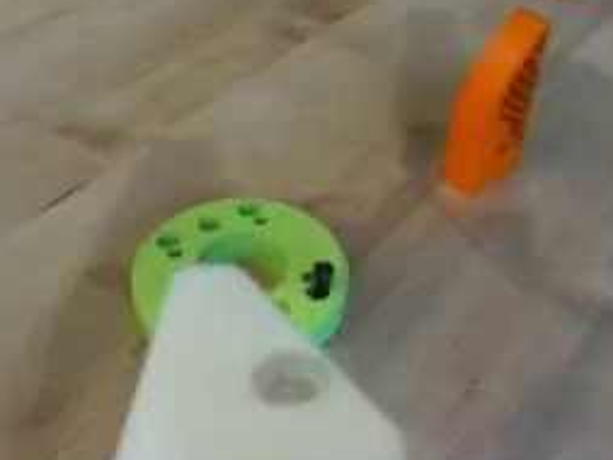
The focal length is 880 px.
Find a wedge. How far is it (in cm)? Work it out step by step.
Pixel: (493, 105)
Opposite edges: (472, 194), (513, 10)
Size in the image = sqrt((513 - 472)^2 + (194 - 10)^2) = 189 px
True size ≈ 9.4 cm
Depth = focal length * true size / size in the image = 880 * 9.4 / 189 = 43.8 cm
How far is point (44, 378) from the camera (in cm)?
33.8
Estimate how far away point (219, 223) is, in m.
0.389
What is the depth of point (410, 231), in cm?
42.3
